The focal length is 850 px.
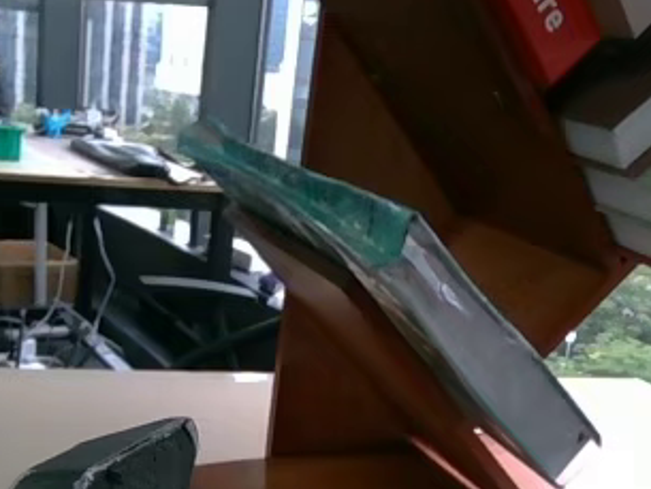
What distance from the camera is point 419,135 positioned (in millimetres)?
516

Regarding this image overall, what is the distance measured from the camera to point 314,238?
0.363m

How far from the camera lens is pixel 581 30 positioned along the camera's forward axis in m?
0.376

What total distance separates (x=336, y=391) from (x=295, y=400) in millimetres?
27

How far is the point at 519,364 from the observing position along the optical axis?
33.6cm

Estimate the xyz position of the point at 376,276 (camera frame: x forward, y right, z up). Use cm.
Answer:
(31.7, 2.0, -1.2)

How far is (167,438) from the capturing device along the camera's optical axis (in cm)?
9.5

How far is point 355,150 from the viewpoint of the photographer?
0.510 meters

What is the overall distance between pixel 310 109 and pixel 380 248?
0.204m

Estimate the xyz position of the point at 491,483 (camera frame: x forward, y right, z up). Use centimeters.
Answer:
(45.2, 9.2, -13.2)

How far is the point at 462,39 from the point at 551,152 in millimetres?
68

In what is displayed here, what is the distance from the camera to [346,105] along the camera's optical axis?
50.3cm

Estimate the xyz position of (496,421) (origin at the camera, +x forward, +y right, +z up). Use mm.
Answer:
(354, 74, -76)

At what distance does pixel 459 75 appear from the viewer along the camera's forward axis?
422mm

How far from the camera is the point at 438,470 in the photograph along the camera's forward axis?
538 millimetres
